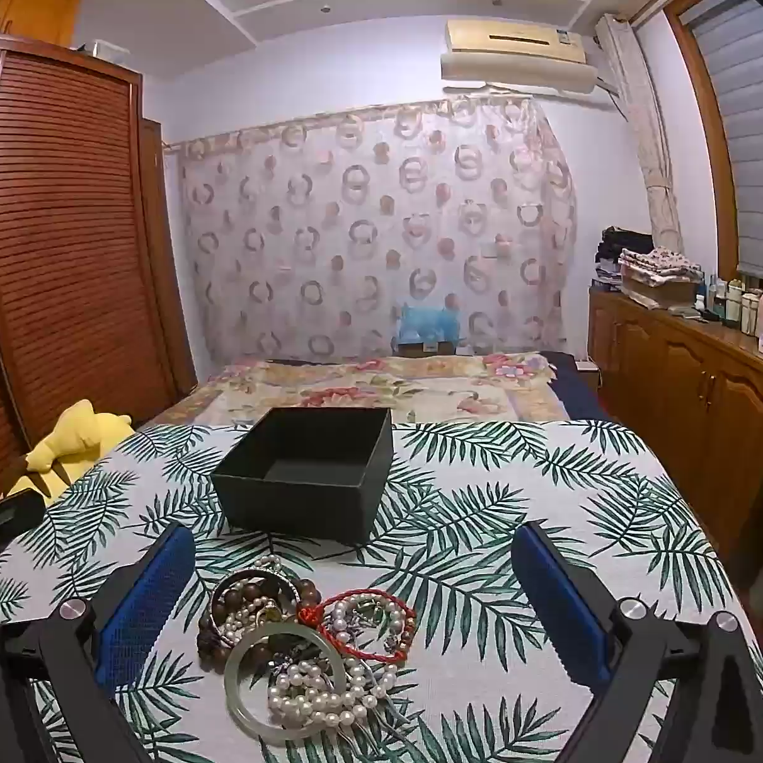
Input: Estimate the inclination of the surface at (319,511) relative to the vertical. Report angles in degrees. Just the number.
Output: 0
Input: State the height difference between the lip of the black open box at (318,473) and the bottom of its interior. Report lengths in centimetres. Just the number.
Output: 5.4
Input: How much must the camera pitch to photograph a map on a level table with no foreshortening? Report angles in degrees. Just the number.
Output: 69
